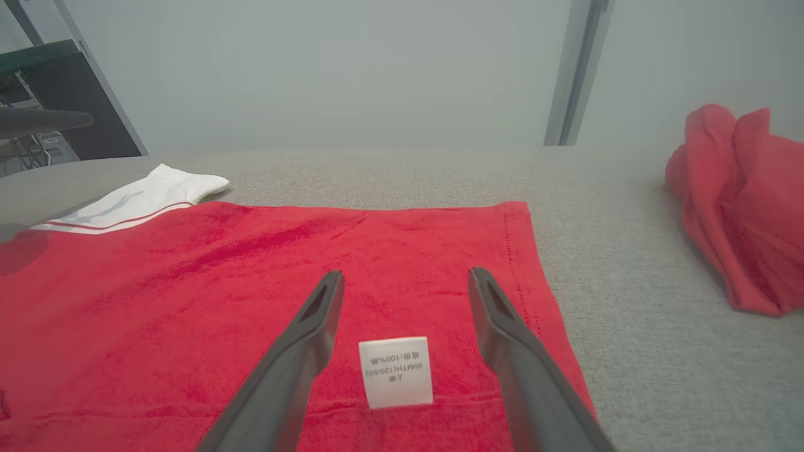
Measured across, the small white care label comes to 26 millimeters.
